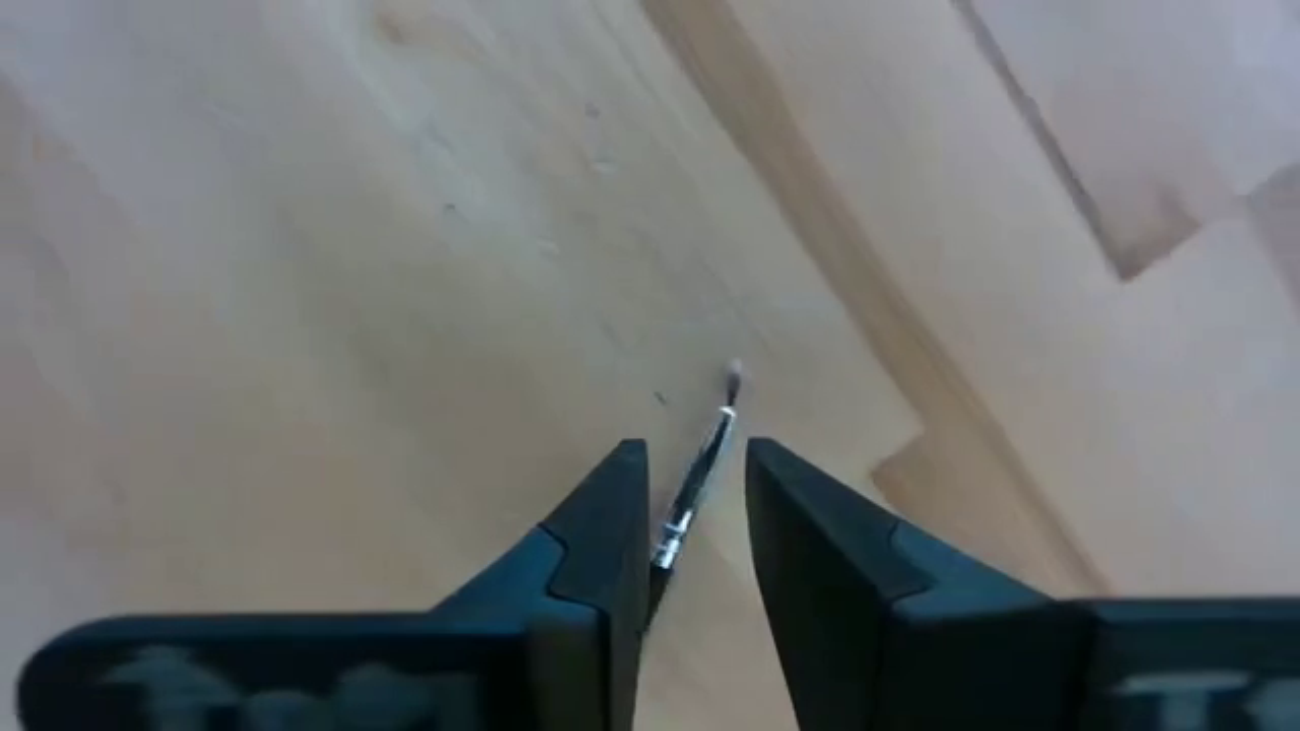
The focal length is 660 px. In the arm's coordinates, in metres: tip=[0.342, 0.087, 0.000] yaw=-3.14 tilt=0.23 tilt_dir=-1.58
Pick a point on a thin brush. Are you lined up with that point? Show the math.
Thin brush: pixel (707, 447)
Spot straight below the gripper: (702, 448)
Gap right in the picture ≈ 0.001 m
Gap up in the picture ≈ 0.000 m
Picture right, in the arm's axes = (cos(yaw), sin(yaw)) = (cos(-3.14), sin(-3.14)) = (-1.000, -0.002)
Picture up, in the arm's axes = (-sin(yaw), cos(yaw)) = (0.002, -1.000)
Move = gap right × picture right + gap up × picture up = 0.001 × (-1.000, -0.002) + 0.000 × (0.002, -1.000) = (-0.001, 0.000) m
New position = tip + move = (0.342, 0.087) + (-0.001, 0.000) = (0.341, 0.087) m
Distance to move = √((-0.001)² + 0.000²) = 0.001 m
Lined up (within 0.02 m)? 0.001 < 0.02, so yes
